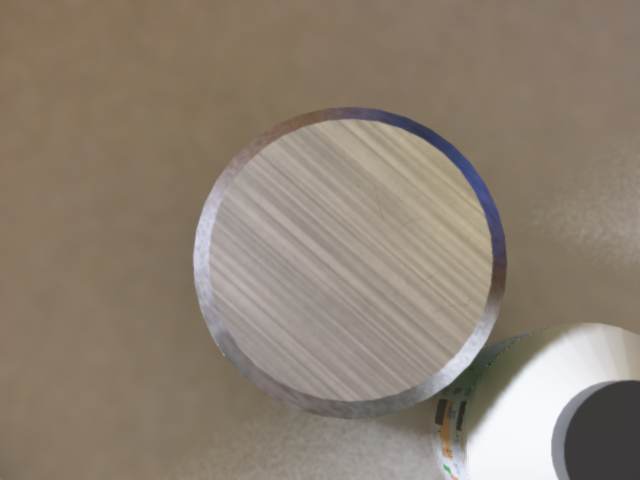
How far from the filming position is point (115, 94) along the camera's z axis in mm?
374

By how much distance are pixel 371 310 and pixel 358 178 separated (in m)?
0.031

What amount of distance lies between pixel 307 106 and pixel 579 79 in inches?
3.66

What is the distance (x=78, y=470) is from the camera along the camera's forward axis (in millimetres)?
357

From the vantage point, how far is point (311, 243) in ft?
0.841

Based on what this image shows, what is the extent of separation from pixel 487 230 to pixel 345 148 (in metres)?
0.038

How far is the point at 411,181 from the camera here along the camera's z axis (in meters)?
0.258

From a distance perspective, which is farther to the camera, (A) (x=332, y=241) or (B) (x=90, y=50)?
(B) (x=90, y=50)

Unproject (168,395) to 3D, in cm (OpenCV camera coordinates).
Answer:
(-5.0, 5.1, 36.0)

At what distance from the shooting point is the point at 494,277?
0.840 ft

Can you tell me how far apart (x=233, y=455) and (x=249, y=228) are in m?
0.125

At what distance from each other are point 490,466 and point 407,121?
8.4 centimetres

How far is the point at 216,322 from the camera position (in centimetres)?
25.5

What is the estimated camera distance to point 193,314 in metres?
0.364

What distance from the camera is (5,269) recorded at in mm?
366

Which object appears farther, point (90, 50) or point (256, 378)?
point (90, 50)

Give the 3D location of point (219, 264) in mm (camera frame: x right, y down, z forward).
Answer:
(-23, 6, 256)

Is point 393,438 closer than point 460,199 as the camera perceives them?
No

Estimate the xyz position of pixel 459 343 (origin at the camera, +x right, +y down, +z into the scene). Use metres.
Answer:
(0.032, 0.024, 0.253)

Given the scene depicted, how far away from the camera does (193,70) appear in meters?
0.375

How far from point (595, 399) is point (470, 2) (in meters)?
0.188
